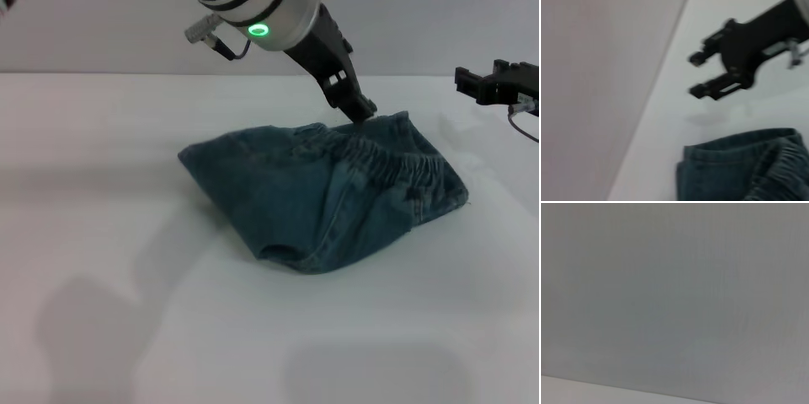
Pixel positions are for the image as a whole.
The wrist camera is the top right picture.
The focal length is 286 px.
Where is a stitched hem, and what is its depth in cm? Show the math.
Location: (739, 140)
Edges: (686, 159), (799, 134)
Span in the image = √((799 - 686)² + (159 - 134)²) = 116 px
True span ≈ 15.7 cm
Distance from the camera = focal length · true span / span in the image = 286 · 15.7 / 116 = 38.7 cm
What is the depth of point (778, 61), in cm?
47.7
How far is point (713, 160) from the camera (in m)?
0.394
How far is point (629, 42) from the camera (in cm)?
44.1
